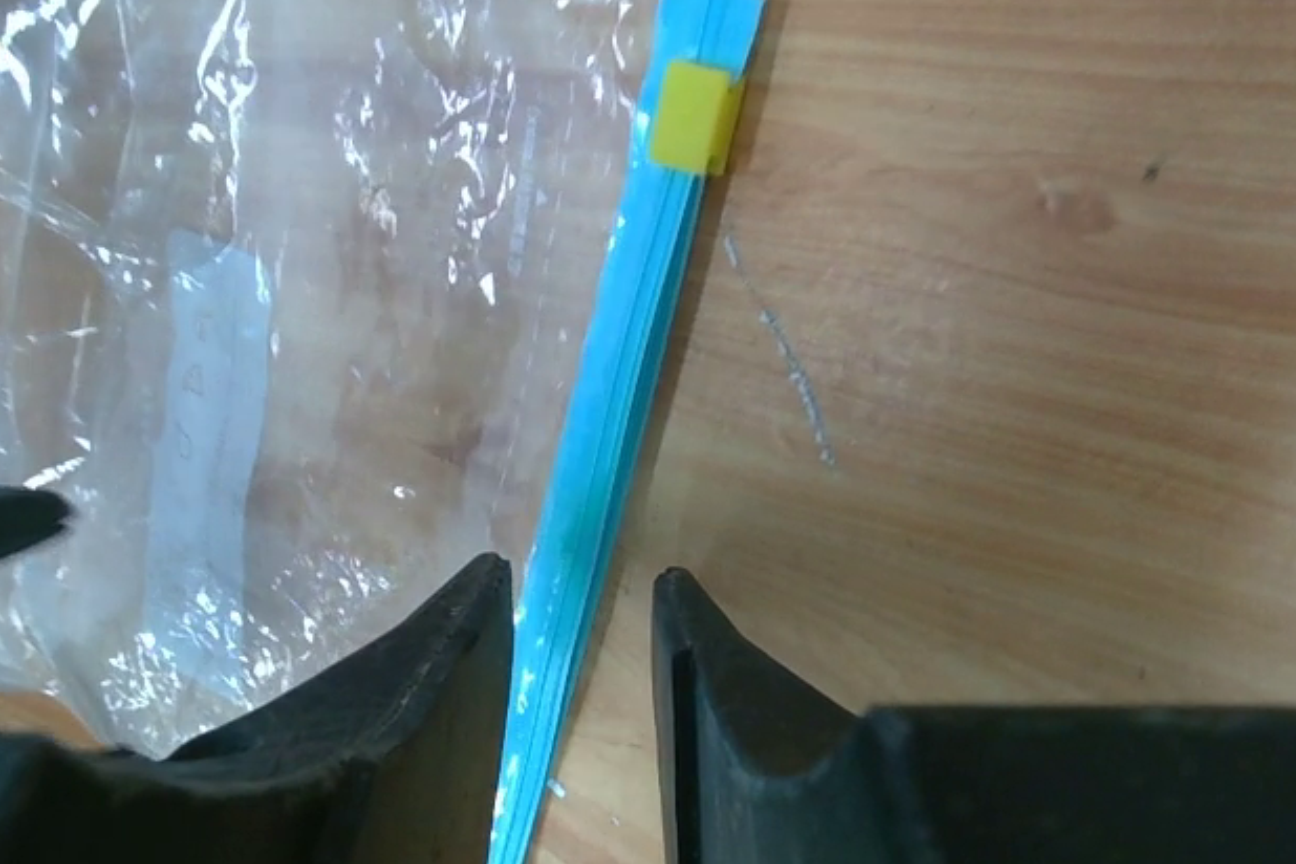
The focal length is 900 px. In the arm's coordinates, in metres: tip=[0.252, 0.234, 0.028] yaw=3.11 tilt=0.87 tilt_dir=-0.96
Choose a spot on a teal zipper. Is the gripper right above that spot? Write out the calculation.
Teal zipper: at (707, 17)
Where the gripper would land: (623, 558)
Offset right in the image ≈ 0.018 m
Offset up in the image ≈ 0.084 m
Image right, in the arm's axes = (cos(yaw), sin(yaw)) = (cos(3.11), sin(3.11)) = (-1.000, 0.032)
Image up, in the arm's axes = (-sin(yaw), cos(yaw)) = (-0.032, -1.000)
Move = offset right × image right + offset up × image up = 0.018 × (-1.000, 0.032) + 0.084 × (-0.032, -1.000) = (-0.021, -0.083) m
Target = tip + move = (0.252, 0.234) + (-0.021, -0.083) = (0.231, 0.151) m
Length of the move = √((-0.021)² + (-0.083)²) = 0.086 m
Lined up (within 0.02 m)? 0.086 ≥ 0.02, so no
